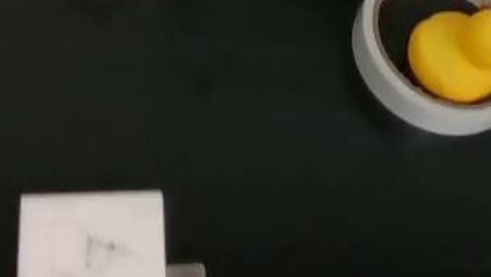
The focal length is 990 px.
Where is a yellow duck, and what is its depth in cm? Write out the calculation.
Position in the image: (460, 54)
Edges: (465, 15), (465, 102)
Size in the image = 102 - 15 = 87 px
Physical size ~ 4.6 cm
Distance from the camera = focal length * physical size / size in the image = 990 * 4.6 / 87 = 52.3 cm
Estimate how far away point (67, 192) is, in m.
0.425
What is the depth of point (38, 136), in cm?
43.4
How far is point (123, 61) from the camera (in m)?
0.466
